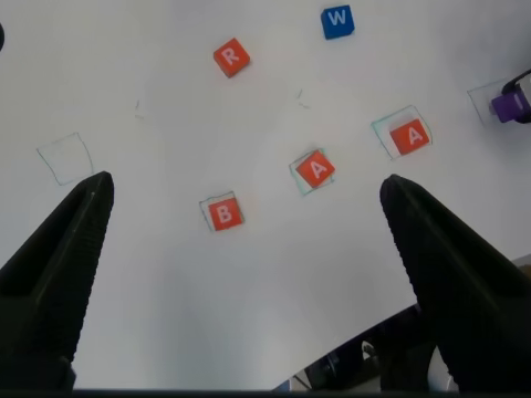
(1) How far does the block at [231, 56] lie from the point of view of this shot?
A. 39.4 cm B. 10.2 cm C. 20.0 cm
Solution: A.
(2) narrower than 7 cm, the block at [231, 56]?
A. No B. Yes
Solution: B.
